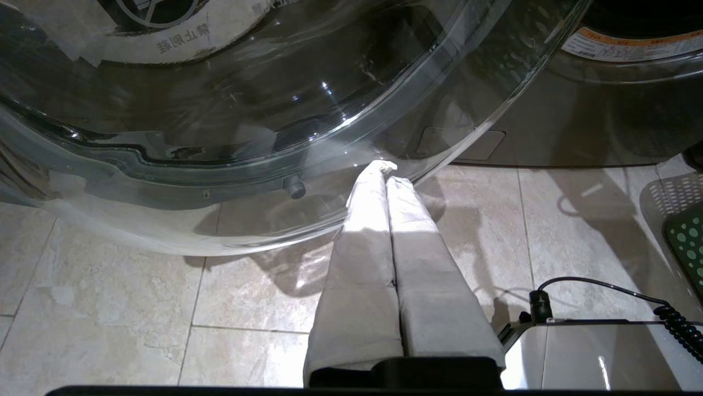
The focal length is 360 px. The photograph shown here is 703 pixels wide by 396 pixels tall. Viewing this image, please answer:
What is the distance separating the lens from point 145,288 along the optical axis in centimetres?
69.6

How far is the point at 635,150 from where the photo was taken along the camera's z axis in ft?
2.449

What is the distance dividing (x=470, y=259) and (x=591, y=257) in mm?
249

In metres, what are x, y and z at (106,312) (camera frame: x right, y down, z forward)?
(-0.465, 0.215, 0.678)

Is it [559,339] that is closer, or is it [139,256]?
[559,339]

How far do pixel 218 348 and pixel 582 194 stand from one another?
31.86 inches

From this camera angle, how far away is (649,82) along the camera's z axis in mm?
559

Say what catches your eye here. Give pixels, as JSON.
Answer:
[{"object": "open door", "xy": [220, 110]}]

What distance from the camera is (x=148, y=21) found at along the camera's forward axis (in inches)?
9.44

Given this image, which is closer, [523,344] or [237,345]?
[523,344]

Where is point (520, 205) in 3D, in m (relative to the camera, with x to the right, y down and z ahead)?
(0.361, 0.013, 0.773)

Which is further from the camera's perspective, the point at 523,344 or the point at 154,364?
the point at 154,364

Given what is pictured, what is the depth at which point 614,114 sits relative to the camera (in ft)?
2.073

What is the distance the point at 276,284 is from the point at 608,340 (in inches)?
20.86

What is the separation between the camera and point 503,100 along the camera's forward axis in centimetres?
27.6

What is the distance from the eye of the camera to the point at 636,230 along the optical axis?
752mm

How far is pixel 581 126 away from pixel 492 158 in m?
0.168

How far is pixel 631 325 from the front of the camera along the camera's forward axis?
44.3 cm
